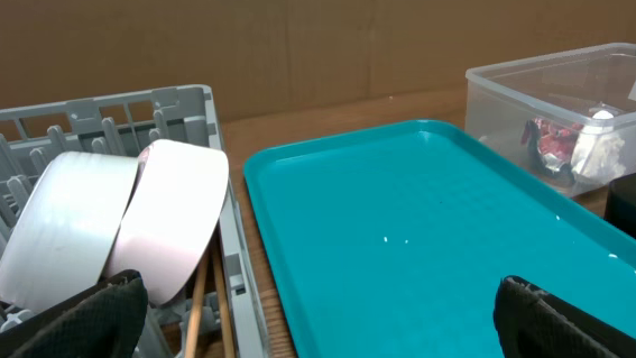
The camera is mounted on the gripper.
**Question:** Measure the gap from the fingertips to the smooth teal rectangular plastic tray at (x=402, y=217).
**Answer:** About 0.288 meters.

**Question:** Measure the gap from the fingertips to the small round white bowl at (x=60, y=244).
**Answer:** About 0.186 meters.

